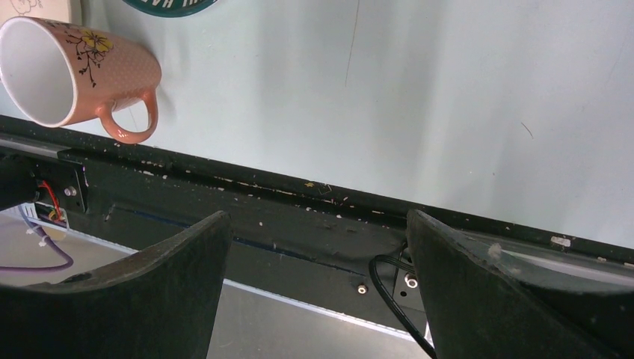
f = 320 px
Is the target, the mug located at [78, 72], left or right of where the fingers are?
The answer is left.

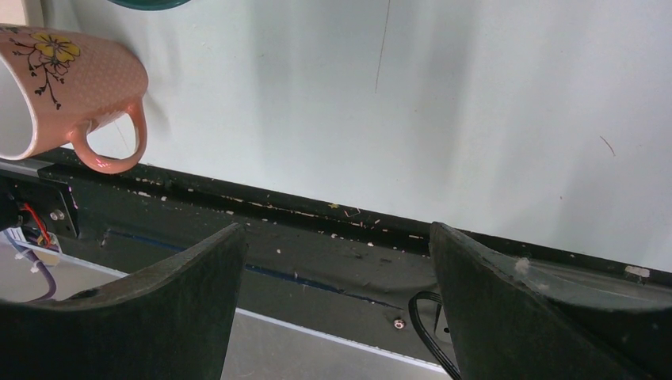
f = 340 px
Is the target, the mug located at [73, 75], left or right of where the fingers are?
The answer is left.

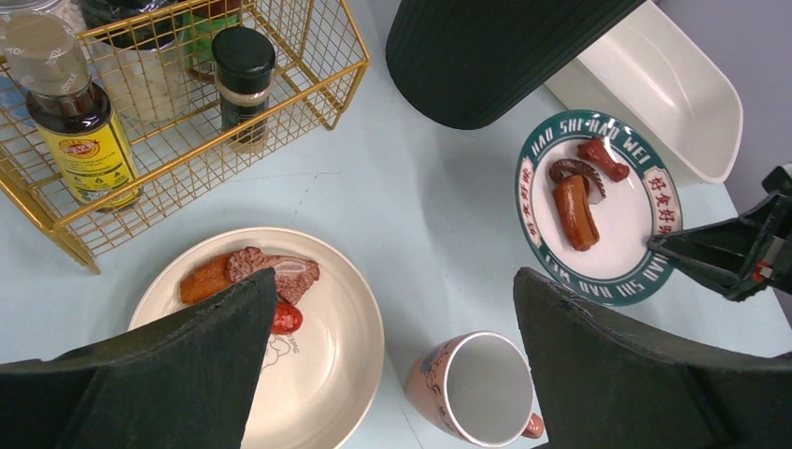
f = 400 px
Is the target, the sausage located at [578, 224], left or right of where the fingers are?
The answer is right.

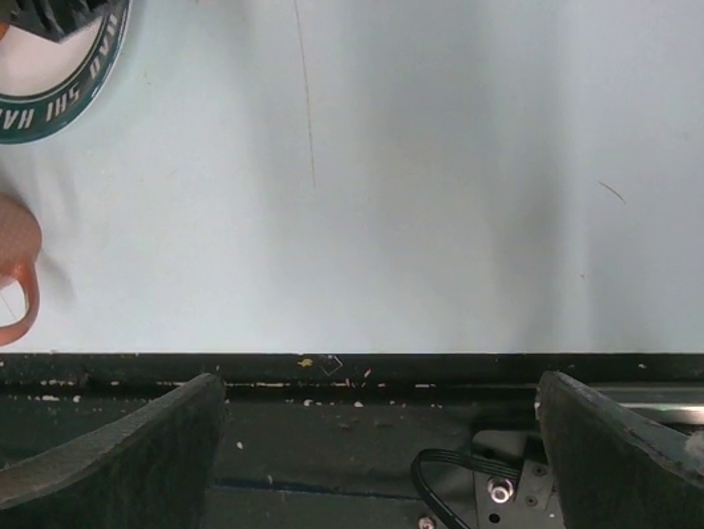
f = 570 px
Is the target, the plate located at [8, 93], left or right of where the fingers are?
The answer is left.

